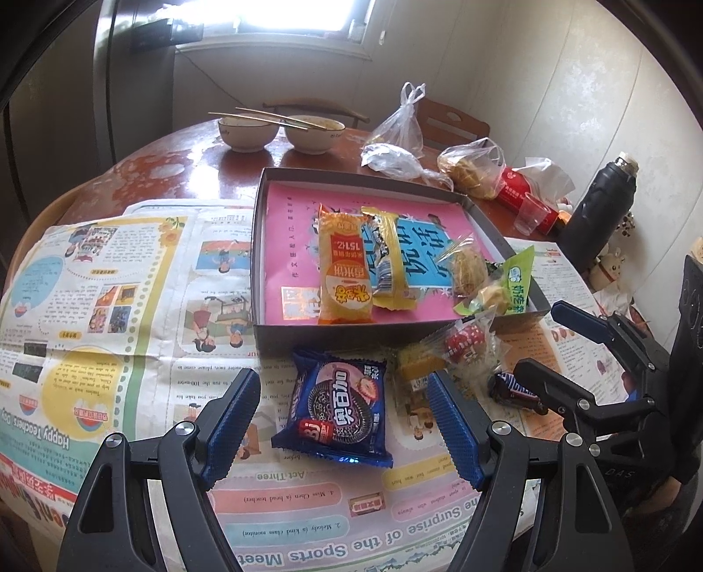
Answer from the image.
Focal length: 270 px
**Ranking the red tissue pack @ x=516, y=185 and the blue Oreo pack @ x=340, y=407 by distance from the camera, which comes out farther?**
the red tissue pack

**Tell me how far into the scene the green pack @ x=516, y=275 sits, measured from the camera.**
about 20.5 cm

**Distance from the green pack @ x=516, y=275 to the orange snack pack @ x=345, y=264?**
about 15.1 cm

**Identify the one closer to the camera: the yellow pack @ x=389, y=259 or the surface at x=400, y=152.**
the yellow pack @ x=389, y=259

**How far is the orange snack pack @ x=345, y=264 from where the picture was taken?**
about 19.1 cm

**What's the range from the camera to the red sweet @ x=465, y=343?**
about 17.0 cm

